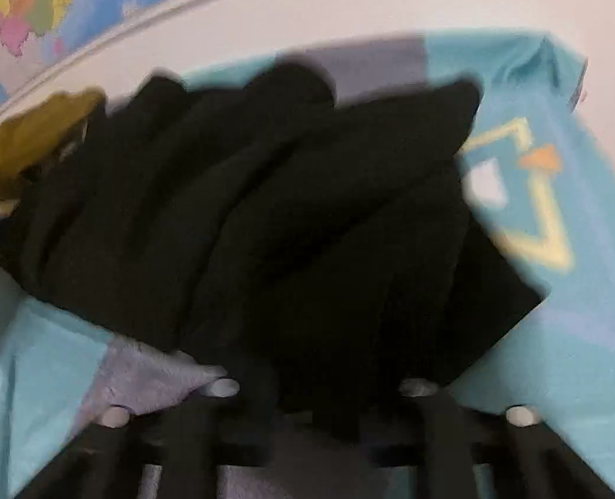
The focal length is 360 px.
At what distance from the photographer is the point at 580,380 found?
0.359 ft

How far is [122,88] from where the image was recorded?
18.60 inches

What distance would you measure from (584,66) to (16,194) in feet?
2.244

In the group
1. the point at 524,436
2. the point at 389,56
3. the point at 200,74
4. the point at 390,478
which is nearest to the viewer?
the point at 524,436

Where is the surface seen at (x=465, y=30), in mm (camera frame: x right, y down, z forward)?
(165, -225, 300)

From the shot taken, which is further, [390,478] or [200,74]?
[200,74]

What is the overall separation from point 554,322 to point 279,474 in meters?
0.131

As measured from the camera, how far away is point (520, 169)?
0.639 feet

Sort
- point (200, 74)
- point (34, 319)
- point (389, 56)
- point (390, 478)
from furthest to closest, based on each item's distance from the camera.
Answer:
point (200, 74) > point (389, 56) > point (34, 319) > point (390, 478)

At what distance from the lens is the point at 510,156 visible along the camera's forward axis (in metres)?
0.206

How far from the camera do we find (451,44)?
31.1 cm

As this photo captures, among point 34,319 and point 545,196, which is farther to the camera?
point 34,319

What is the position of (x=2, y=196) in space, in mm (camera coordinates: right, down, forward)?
(-394, -62, 341)

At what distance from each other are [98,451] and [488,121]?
295 millimetres

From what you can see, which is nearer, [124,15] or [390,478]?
[390,478]

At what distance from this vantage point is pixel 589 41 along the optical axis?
0.825 ft

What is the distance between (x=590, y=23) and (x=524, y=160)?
243 millimetres

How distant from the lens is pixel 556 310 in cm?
13.2

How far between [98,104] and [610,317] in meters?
0.645

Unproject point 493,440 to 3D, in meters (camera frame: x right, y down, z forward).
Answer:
(0.042, 0.044, 0.067)

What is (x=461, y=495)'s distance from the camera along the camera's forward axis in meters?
0.049

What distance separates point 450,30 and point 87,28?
504 mm

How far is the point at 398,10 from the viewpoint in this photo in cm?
30.9
